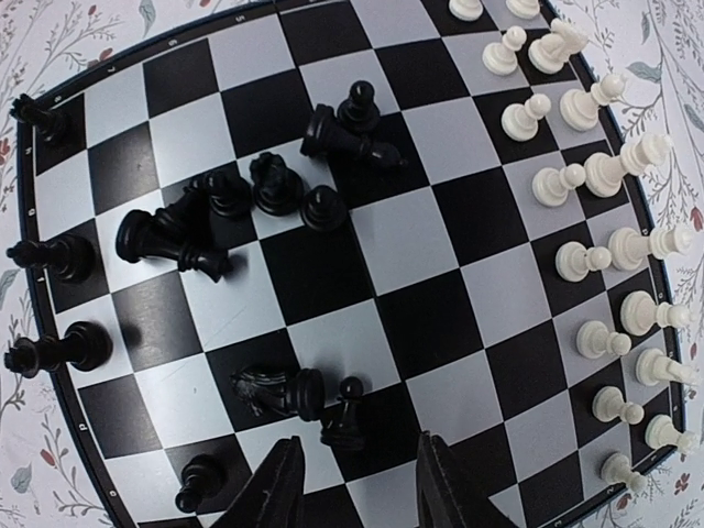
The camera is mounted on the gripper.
- Camera-to-surface at 50,183 range?
Options: 2in | 5in
- 5in
- What's the distance to the surface at 227,149 from the camera position?
Options: 5in | 3in
- 5in
- For the log: distance between the surface at 121,254 and the surface at 391,229?
Options: 2in | 4in
- 4in
- I'm checking: the surface at 121,254 further than 10in from the camera?
Options: Yes | No
- No
- Is the surface at 373,292 out past 13in from the camera?
Options: No | Yes
- No
